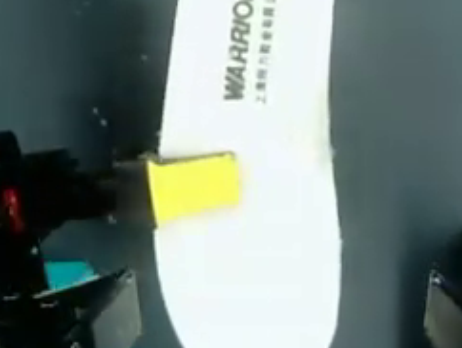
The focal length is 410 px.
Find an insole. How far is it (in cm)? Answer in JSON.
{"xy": [252, 169], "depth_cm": 17.0}
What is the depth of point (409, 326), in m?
0.396
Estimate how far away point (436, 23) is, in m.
0.333
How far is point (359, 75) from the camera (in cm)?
33.6
